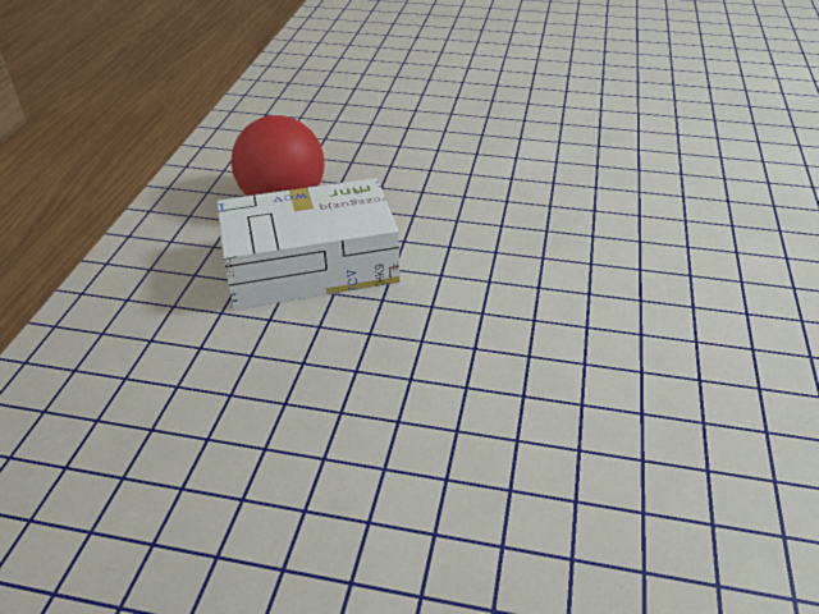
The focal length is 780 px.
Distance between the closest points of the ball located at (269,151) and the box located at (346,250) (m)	0.019
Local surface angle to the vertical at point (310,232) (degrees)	90
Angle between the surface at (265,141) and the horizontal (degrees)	34
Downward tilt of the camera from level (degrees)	41
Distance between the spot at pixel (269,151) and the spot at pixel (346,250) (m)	0.101
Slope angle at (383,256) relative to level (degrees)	90
